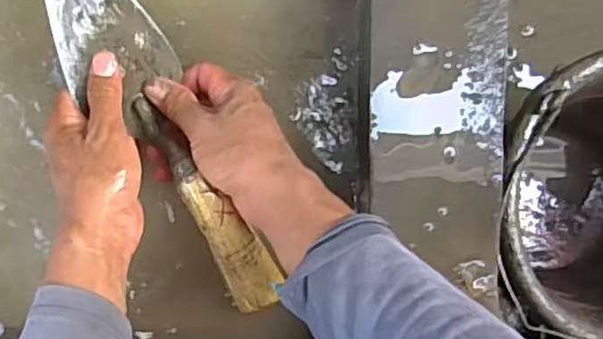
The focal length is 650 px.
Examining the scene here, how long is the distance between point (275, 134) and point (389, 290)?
0.477ft

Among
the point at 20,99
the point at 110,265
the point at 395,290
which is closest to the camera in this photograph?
the point at 395,290

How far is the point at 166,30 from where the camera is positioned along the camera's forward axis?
0.517 metres

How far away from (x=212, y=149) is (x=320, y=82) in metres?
0.131

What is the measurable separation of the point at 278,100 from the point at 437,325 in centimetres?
24.9

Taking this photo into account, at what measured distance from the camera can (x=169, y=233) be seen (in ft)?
1.756

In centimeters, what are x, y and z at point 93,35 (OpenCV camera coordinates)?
(-15.2, -9.8, 46.3)

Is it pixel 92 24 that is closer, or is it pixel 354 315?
pixel 354 315

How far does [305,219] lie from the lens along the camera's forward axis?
413mm

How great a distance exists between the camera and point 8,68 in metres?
0.501

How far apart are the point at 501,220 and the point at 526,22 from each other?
30.0 centimetres

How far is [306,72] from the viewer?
540 mm

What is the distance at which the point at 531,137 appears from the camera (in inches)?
22.09

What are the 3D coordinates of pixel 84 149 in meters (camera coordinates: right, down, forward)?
(-0.148, -0.014, 0.431)

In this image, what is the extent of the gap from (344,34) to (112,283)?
275mm

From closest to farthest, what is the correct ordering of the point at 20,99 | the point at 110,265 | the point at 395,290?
the point at 395,290
the point at 110,265
the point at 20,99

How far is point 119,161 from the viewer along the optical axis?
1.417 ft

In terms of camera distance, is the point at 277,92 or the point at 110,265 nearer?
the point at 110,265

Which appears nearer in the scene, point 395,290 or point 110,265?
point 395,290

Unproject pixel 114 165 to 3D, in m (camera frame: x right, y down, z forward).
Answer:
(-0.126, -0.003, 0.428)

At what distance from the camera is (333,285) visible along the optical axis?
0.385 metres

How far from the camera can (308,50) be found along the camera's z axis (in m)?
0.541

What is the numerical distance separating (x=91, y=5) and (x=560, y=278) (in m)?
0.572
